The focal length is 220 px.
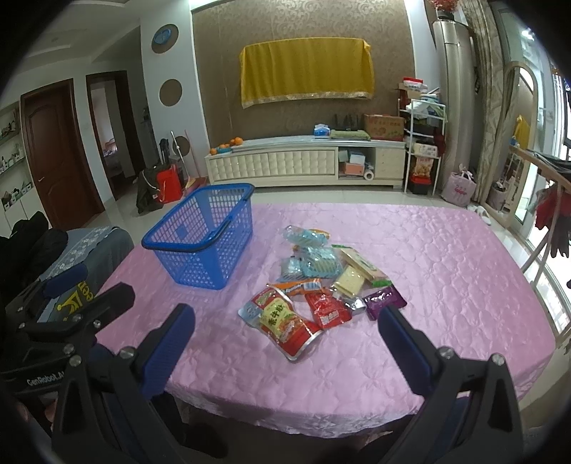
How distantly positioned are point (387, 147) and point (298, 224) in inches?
54.97

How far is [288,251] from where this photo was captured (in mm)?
498

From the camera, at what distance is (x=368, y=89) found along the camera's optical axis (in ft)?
4.70

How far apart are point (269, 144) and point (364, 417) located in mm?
1775

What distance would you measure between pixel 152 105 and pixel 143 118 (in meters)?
1.23

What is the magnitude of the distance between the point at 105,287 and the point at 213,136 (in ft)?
6.44

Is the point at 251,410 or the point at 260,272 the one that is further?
the point at 260,272

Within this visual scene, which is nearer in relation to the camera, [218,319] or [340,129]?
[218,319]

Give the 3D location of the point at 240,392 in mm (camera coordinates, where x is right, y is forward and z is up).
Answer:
(-65, 252, -211)

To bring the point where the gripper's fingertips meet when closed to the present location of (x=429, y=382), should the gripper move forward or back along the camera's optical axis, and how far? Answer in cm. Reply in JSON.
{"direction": "back", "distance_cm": 7.4}

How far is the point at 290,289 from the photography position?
383 millimetres

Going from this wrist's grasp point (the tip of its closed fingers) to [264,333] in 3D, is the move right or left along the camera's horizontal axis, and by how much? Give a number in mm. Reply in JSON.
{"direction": "left", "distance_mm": 37}

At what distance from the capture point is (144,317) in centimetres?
36.1

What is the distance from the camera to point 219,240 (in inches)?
14.39

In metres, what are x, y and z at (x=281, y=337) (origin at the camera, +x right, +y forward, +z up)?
(-0.007, 0.310, -0.144)

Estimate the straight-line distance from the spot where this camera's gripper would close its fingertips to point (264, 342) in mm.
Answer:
229

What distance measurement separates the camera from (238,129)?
1890 mm

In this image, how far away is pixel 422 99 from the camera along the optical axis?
1210mm

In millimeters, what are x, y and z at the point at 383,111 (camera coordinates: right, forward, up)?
(885, 1591, 1190)

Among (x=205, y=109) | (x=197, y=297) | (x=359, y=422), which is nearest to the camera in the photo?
(x=359, y=422)

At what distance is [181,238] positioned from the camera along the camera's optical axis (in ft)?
1.59

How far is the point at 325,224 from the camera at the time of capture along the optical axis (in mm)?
571

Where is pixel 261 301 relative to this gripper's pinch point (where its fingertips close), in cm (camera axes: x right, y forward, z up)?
(-4.5, 24.2, -6.6)

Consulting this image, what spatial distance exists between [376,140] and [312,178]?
2.071 feet

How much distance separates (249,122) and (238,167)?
0.51 meters

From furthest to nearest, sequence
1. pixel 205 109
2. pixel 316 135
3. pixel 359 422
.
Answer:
pixel 205 109 → pixel 316 135 → pixel 359 422
